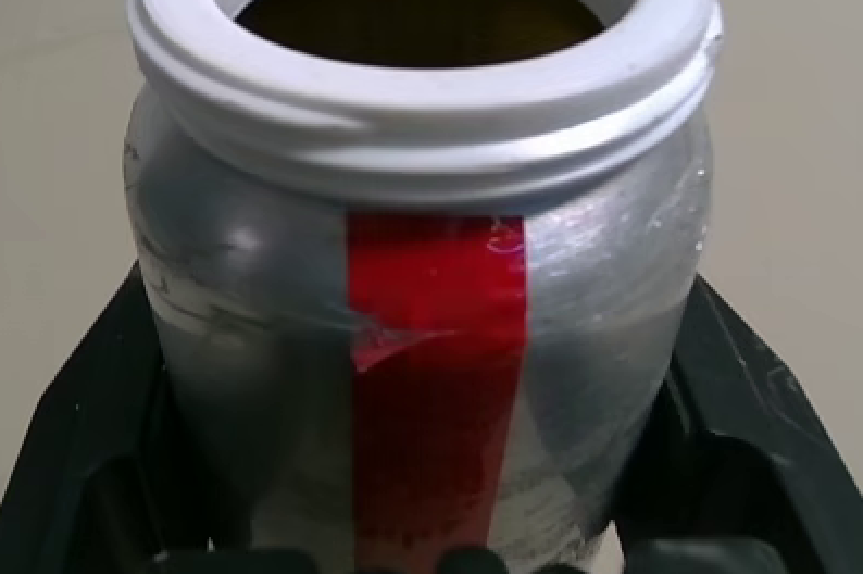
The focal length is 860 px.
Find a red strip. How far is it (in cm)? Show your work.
Location: (435, 283)
Edges: (353, 400), (514, 400)
Span in pixels = 514 - 353 = 161 px
Physical span ~ 1.2 cm
Distance = focal length * physical span / span in pixels = 860 * 1.2 / 161 = 6.4 cm
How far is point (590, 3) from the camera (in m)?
0.079
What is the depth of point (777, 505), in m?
0.070
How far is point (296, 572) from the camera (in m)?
0.063
